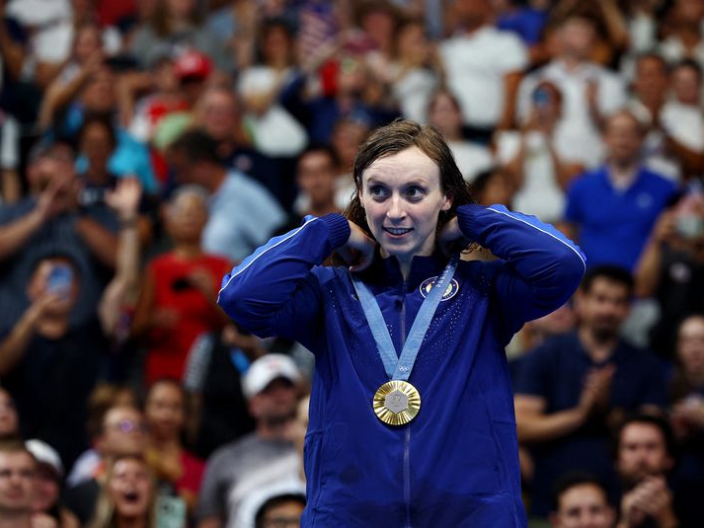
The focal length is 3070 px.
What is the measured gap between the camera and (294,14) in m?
27.1

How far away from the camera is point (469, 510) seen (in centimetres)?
784

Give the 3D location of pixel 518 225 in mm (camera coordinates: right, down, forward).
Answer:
(444, -102, 8154)

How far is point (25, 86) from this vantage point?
24653 millimetres

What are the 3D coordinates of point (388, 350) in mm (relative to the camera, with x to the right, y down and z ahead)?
(96, 229, 8078)

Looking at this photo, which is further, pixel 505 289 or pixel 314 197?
pixel 314 197

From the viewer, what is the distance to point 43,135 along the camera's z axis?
2304 cm

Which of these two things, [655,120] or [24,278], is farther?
[655,120]

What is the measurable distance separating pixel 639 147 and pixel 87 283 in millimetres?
4027

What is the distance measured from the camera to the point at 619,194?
20.2 metres

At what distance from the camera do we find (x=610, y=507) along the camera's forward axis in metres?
14.2

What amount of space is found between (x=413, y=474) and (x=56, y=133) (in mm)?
15089

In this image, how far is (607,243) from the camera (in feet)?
65.8

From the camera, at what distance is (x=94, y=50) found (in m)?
24.5

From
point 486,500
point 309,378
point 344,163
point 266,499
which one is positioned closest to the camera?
point 486,500

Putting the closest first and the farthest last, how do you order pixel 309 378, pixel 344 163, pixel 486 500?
pixel 486 500
pixel 309 378
pixel 344 163

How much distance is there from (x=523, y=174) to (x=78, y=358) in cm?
480

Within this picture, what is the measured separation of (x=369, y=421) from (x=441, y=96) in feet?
47.0

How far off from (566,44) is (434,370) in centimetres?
1574

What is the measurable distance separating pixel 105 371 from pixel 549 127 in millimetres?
4552

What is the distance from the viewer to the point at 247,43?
26505 millimetres

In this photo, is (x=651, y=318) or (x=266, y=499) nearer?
(x=266, y=499)

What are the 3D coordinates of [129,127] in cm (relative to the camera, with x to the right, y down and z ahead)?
(-177, -109, 2451)
